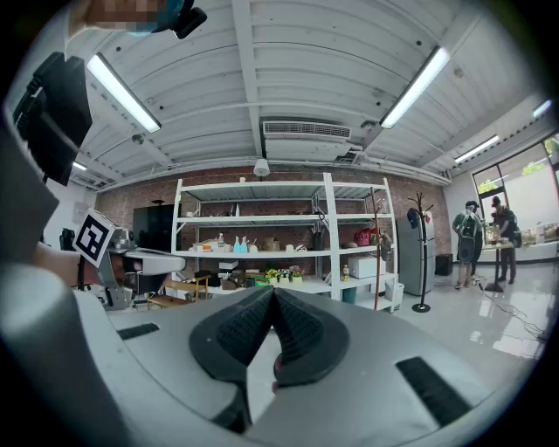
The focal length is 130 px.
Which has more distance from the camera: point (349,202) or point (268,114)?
When point (268,114) and point (349,202) are compared by camera distance, the farther is point (349,202).
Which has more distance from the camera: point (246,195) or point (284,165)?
When point (284,165) and point (246,195) are compared by camera distance, the farther is point (284,165).
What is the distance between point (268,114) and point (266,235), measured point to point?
Point (266,235) lies at a distance from point (268,114) of about 5.9 feet.
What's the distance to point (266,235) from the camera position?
Looking through the camera, point (266,235) is about 6.9 feet away.
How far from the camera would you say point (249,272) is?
The depth at point (249,272) is 6.1 feet.
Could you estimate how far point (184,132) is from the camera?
Measured from the camera, point (184,132) is 5.3 feet away.
